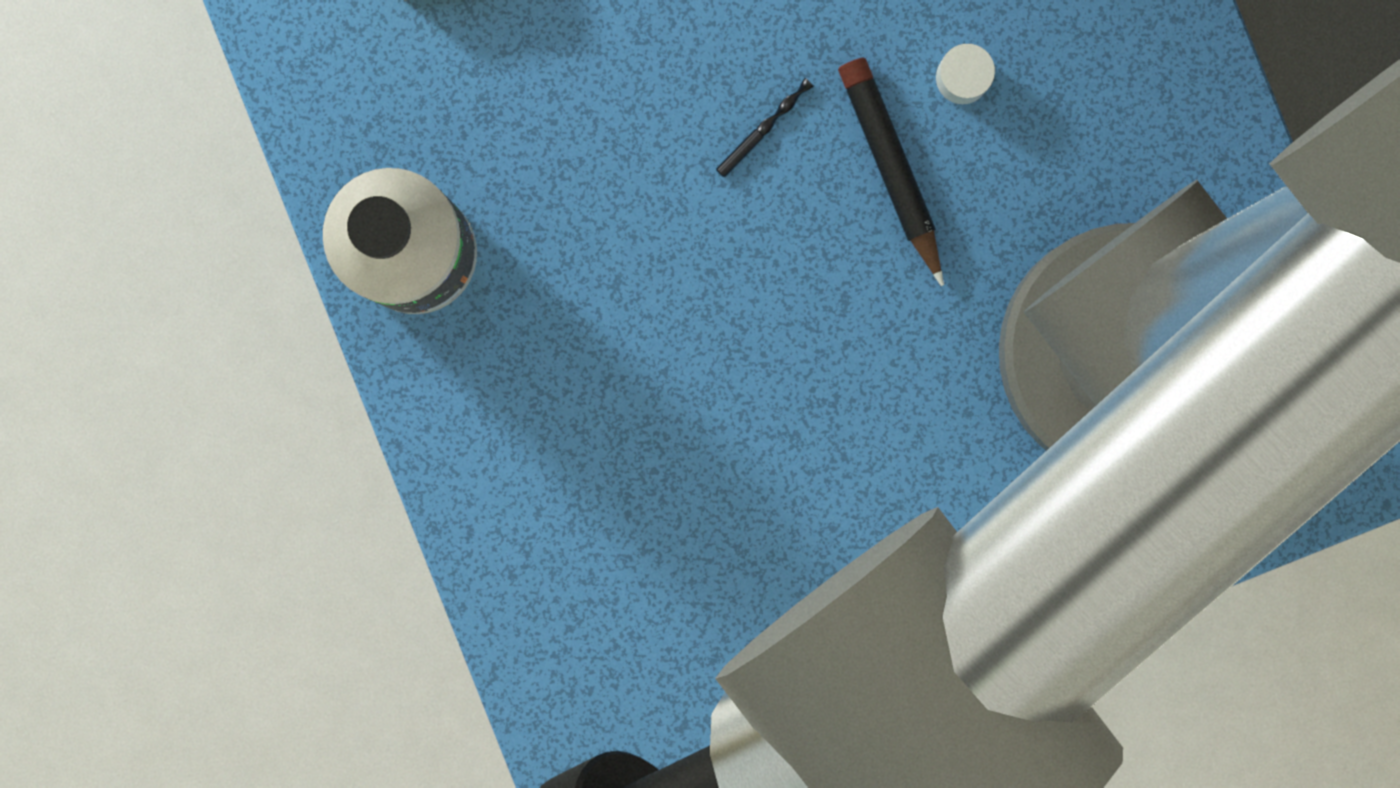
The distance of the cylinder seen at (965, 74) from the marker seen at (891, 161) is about 0.06 metres.
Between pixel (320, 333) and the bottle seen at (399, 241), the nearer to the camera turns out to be the bottle seen at (399, 241).
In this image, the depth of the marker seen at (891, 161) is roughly 1.41 metres.
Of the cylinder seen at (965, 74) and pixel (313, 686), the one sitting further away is pixel (313, 686).
